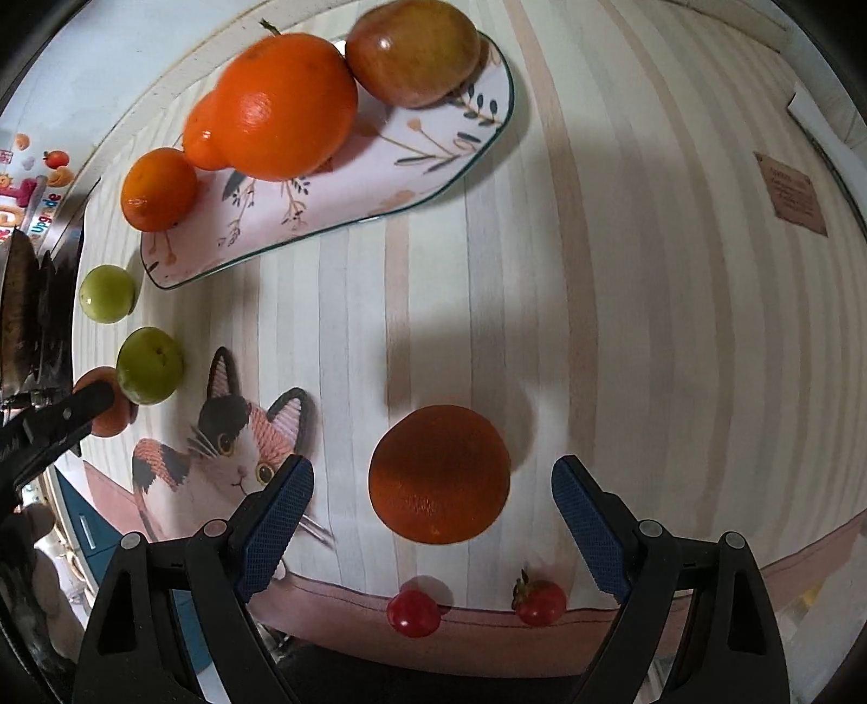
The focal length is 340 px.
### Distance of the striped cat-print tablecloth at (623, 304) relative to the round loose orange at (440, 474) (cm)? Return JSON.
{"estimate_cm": 11.0}

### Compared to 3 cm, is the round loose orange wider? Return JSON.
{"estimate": true}

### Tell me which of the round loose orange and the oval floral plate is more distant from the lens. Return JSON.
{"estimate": "oval floral plate"}

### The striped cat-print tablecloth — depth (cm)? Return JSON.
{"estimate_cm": 13.4}

